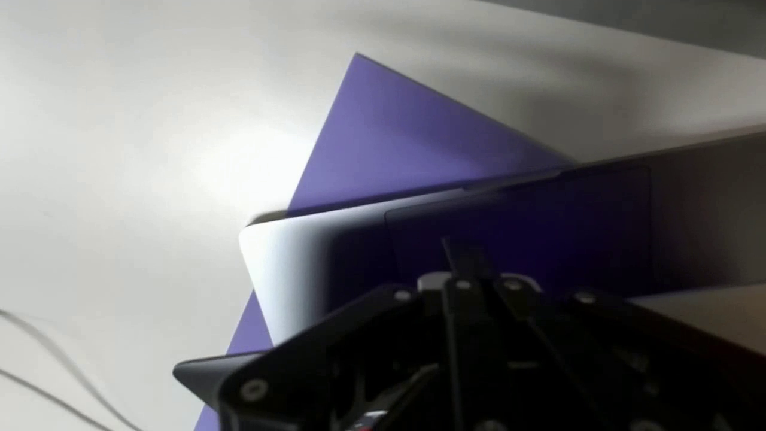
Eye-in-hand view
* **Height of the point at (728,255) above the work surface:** 18 millimeters
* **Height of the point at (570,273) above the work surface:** 18 millimeters
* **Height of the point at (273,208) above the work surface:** 0 millimeters
